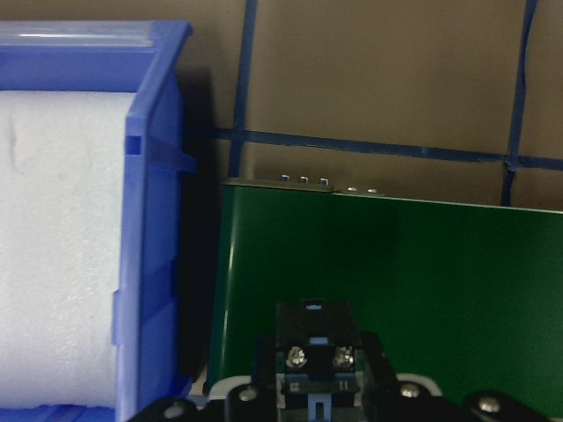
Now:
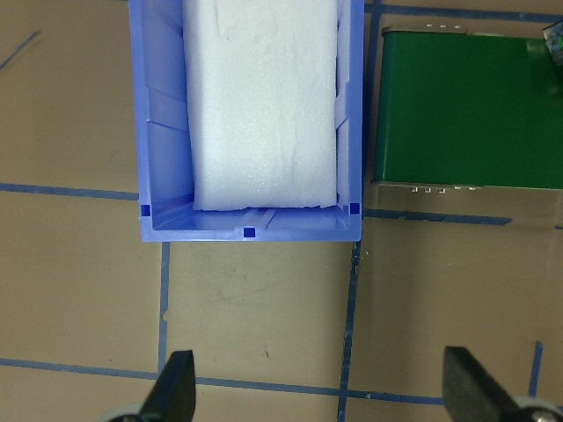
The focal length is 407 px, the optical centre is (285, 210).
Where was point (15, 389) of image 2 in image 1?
out of view
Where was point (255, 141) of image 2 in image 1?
[55, 314]
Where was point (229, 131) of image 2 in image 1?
[17, 299]
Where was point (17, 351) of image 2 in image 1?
out of view
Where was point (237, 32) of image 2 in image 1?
[37, 165]
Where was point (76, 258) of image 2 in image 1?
out of view
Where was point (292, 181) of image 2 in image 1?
[106, 371]
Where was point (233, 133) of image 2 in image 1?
[24, 301]
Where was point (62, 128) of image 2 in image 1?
out of view
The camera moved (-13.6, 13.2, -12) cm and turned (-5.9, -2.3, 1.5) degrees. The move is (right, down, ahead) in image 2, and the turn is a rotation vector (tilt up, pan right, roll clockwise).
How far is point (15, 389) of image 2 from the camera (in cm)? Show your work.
Same point in image 1: out of view, so can't triangulate
Depth ≈ 54.6 cm
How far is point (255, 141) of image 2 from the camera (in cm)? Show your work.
Same point in image 1: (55, 314)
Lens distortion: small
Corrected for the turn = (55, 314) rotated by (5.9, 2.3, -1.5) degrees = (83, 274)
Disparity in x = 83 - 255 = -172 px
Pixels from centre = 83 - 285 = -202 px
Depth = (focal length · move right - pixels from centre · move ahead) / disparity = (407 · (-13.6) - (-202) · (-12)) / (-172) = (-5535.2 - 2424) / (-172) = -7959.2 / (-172) = 46.3 cm
